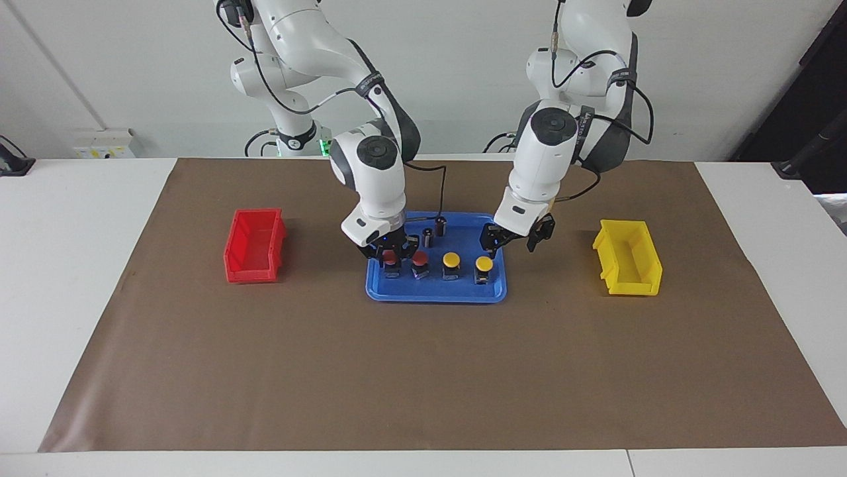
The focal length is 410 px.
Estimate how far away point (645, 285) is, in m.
0.962
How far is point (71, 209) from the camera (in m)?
1.105
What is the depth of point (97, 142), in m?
1.847
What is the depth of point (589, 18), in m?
0.701
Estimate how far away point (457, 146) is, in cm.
203.3
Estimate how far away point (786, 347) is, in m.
0.925
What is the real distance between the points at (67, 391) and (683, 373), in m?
1.294
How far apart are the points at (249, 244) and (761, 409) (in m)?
1.214
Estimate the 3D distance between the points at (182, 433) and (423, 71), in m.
1.476
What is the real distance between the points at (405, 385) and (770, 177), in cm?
127.8
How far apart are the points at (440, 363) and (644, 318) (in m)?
0.491
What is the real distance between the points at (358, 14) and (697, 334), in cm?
146.7
